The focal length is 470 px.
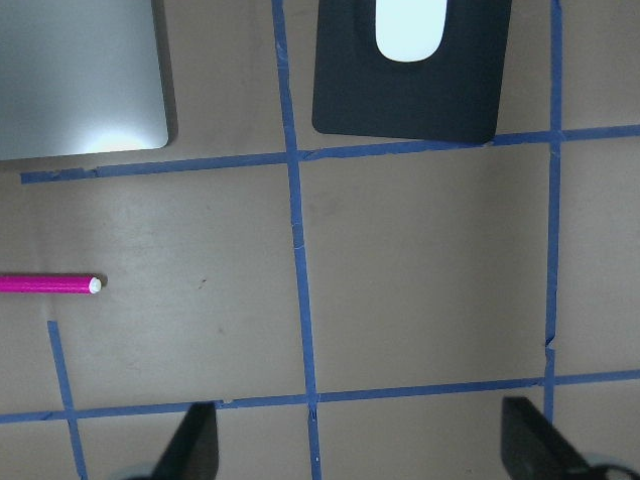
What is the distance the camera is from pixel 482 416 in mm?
475

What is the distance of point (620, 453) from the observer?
0.48m

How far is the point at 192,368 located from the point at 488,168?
0.34 m

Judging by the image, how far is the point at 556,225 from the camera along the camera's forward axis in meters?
0.43

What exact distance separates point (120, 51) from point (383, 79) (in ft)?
0.74

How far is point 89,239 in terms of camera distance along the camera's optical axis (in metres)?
0.43

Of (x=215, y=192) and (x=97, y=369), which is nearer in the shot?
(x=215, y=192)

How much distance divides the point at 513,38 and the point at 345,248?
23.3 cm

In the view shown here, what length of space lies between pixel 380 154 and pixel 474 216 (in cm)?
10.4

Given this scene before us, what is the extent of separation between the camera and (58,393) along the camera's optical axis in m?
0.47

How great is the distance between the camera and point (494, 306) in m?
0.45

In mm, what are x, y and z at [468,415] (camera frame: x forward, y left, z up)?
(474, -151, -179)

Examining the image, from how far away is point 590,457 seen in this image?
1.591 ft

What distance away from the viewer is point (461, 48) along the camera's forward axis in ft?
1.31

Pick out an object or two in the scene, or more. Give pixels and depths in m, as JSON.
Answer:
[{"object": "pen", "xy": [48, 284], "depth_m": 0.433}]

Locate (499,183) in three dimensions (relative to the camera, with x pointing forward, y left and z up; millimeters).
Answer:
(426, -163, 52)

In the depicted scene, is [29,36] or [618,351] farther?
[618,351]
